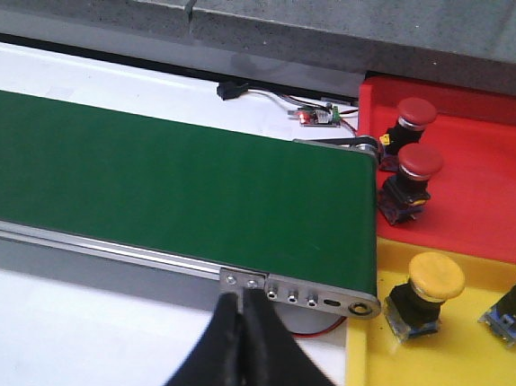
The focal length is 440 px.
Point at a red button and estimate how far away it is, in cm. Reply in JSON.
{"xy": [415, 109], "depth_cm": 42.8}
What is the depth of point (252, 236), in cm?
33.2
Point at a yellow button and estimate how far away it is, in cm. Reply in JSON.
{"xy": [435, 274], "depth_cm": 30.7}
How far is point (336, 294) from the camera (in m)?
0.304
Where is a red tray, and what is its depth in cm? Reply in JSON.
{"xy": [475, 215], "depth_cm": 44.2}
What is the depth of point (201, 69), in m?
0.596
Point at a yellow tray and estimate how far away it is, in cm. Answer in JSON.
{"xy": [453, 379], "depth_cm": 33.5}
